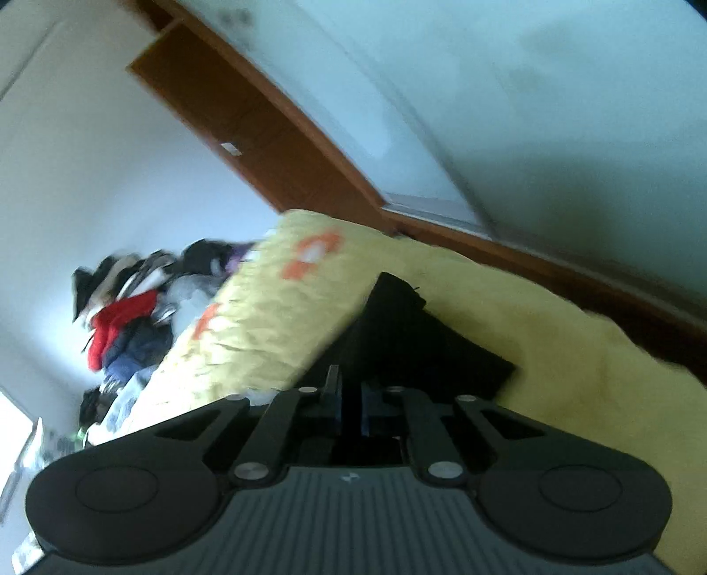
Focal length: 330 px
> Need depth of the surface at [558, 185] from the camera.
45.2 centimeters
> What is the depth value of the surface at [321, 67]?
73.1 centimeters
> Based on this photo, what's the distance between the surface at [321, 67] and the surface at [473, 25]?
56.7 centimeters
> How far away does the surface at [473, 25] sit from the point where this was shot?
29.2 centimeters
